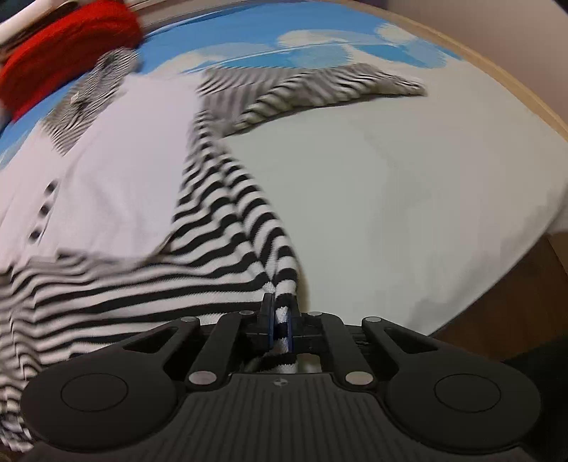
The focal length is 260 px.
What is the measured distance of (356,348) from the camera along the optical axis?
7.1cm

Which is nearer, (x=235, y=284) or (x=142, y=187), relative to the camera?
(x=235, y=284)

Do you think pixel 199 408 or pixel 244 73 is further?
pixel 244 73

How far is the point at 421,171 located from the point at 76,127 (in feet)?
1.63

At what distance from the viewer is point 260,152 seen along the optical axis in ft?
0.76

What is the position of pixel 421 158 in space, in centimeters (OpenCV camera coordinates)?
(13.3, -7.6, 22.1)

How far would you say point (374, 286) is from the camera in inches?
6.41

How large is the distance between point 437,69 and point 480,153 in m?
0.24

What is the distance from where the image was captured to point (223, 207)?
0.20 m

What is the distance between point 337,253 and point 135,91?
0.41m

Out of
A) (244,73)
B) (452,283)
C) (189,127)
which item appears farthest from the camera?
(244,73)

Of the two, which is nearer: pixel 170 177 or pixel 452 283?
pixel 452 283

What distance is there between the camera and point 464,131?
0.25m

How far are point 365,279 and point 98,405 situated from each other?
0.16 meters

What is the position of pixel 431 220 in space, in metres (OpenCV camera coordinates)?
(0.117, -0.014, 0.185)

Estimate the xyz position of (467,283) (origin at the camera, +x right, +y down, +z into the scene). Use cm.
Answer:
(13.5, 3.3, 15.8)

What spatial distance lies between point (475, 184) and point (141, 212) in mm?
309

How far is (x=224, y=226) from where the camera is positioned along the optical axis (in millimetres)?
191

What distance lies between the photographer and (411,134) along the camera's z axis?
9.44 inches

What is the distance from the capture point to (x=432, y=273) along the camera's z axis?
0.16 m

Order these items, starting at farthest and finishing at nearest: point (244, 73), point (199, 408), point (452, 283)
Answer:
point (244, 73) > point (452, 283) > point (199, 408)

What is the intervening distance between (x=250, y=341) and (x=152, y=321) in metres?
0.10

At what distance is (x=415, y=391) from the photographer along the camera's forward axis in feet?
0.16
